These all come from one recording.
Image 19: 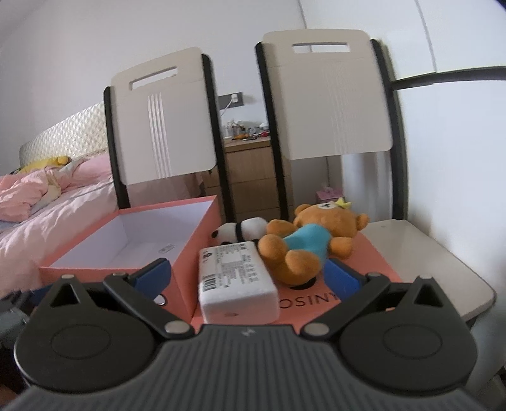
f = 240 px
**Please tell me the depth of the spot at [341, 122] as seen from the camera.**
Approximately 51.2 centimetres.

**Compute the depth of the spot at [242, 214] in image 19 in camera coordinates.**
Approximately 111.4 centimetres.

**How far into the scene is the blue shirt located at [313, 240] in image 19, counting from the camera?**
Approximately 33.5 centimetres.

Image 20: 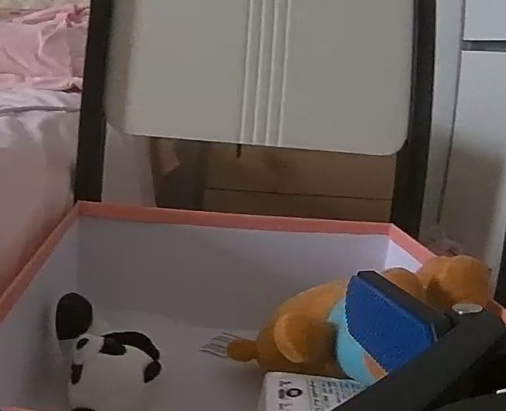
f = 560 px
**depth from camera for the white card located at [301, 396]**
Approximately 32.6 centimetres.

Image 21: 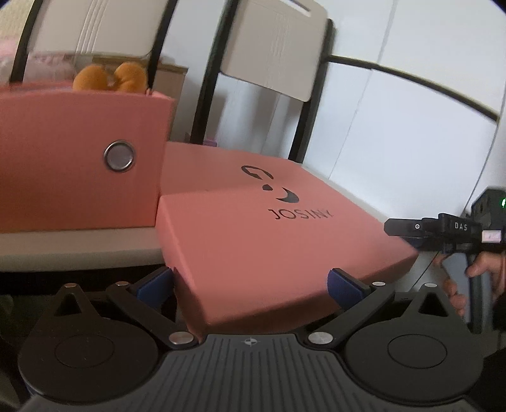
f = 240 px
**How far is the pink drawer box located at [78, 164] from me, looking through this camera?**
Approximately 14.6 centimetres.

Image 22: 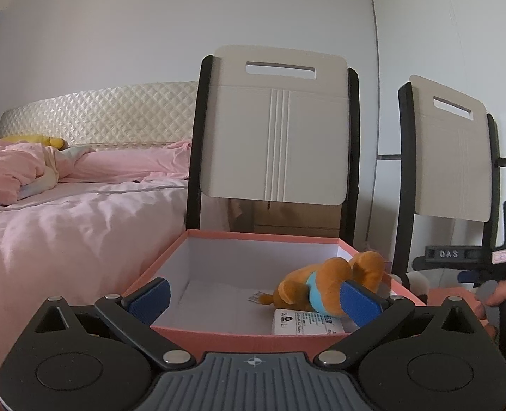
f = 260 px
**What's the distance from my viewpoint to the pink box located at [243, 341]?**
Approximately 17.2 centimetres.

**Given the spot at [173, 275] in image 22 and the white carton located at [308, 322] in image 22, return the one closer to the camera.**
The white carton located at [308, 322] in image 22.

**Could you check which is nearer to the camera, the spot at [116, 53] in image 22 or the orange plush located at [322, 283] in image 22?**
The orange plush located at [322, 283] in image 22.

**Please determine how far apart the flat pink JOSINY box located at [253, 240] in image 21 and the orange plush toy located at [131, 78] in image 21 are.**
Approximately 23.1 centimetres.

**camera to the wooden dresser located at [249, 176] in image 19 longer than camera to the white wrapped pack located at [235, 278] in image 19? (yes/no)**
Yes.

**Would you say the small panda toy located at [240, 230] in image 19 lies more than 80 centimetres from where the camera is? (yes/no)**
No.

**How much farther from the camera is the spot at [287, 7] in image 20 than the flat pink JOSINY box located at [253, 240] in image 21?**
33.7 centimetres.

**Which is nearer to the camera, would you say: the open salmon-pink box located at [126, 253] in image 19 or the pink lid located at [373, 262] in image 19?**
The pink lid.

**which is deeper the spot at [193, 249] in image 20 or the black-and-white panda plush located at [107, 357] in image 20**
The spot at [193, 249] in image 20.

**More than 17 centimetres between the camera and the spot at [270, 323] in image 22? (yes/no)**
Yes.

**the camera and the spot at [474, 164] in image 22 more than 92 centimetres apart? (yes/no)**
No.

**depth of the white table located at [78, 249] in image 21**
Approximately 15.5 centimetres.

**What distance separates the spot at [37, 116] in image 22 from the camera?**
Approximately 123.0 centimetres.

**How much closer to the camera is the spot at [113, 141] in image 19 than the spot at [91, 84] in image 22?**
71.4 centimetres.

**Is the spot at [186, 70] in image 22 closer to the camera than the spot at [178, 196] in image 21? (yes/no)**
No.

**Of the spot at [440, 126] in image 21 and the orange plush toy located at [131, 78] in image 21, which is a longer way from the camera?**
The spot at [440, 126] in image 21.

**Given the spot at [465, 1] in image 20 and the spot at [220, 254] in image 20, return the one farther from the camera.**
The spot at [465, 1] in image 20.

